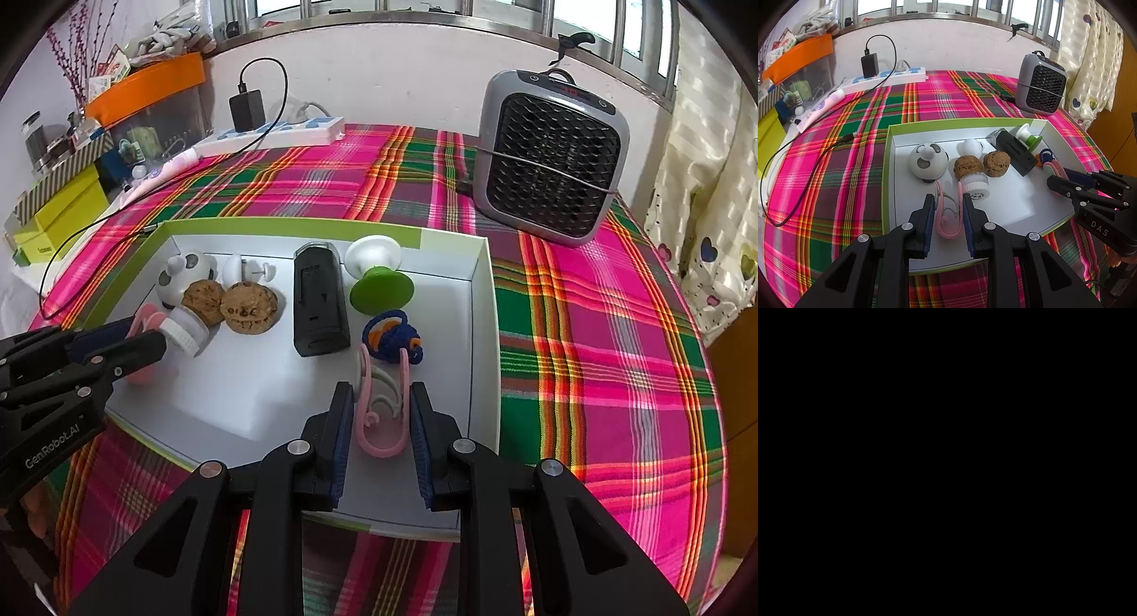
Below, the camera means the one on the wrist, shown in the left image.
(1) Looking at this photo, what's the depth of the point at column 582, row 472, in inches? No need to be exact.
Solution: About 4 inches from the camera.
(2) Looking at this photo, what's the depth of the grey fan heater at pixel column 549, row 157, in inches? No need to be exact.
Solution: About 6 inches from the camera.
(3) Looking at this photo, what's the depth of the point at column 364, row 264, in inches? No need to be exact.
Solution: About 6 inches from the camera.
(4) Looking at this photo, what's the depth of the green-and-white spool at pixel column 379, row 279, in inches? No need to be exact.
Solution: About 6 inches from the camera.
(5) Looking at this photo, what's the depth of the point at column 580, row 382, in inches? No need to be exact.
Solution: About 5 inches from the camera.
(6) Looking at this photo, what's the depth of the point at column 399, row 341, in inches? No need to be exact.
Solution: About 5 inches from the camera.
